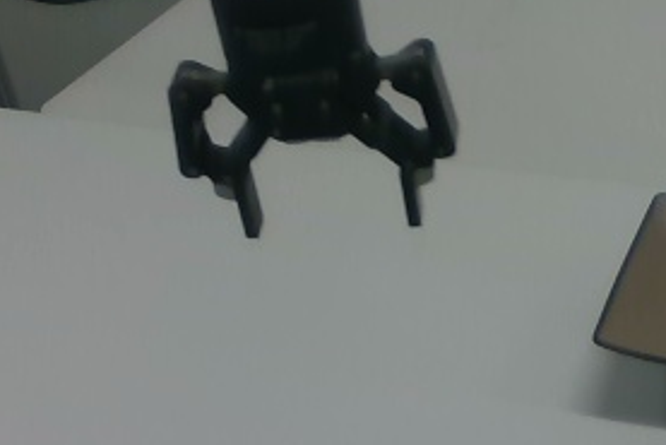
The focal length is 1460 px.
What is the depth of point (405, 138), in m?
0.789
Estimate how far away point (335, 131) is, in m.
0.769
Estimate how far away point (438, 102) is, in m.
0.751
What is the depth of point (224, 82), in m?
0.766
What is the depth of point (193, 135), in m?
0.778
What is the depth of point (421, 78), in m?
0.743
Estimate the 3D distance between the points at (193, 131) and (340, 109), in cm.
8.3
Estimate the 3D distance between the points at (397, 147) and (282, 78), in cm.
8.1
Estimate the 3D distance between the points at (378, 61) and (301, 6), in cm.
6.8
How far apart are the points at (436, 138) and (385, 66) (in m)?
0.047
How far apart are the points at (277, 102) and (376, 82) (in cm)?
5.2
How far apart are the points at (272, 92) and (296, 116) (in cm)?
1.8
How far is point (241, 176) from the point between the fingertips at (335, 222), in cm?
6.2
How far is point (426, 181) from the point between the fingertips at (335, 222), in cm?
6.3
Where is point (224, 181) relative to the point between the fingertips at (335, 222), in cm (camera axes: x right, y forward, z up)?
-5.9, -2.4, 2.2
